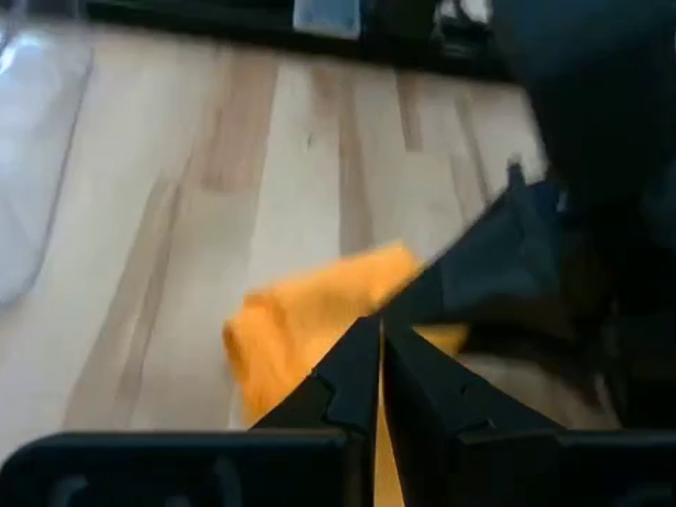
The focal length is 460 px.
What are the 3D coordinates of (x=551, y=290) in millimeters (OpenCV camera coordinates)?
(65, 11, 139)

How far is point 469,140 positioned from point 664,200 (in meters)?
0.193

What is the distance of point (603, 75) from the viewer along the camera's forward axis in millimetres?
91

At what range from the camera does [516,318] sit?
6.01 inches

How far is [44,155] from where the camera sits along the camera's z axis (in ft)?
0.793

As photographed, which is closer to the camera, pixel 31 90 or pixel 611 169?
pixel 611 169

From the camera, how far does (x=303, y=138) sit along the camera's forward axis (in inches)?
11.25

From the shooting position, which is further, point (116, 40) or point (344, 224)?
point (116, 40)

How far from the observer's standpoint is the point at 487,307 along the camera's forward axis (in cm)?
15.3

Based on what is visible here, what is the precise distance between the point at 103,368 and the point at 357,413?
6.02 inches

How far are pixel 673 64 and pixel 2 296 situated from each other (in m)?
0.238

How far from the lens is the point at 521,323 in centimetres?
15.5

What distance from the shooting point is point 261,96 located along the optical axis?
30.5cm

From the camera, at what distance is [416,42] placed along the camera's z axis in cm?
34.3

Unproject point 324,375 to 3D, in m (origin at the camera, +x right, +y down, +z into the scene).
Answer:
(-0.002, 0.020, 0.075)

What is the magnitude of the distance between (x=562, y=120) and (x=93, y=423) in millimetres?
180

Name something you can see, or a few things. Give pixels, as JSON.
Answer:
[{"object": "orange towel", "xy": [304, 331]}]

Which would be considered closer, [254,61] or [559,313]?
[559,313]
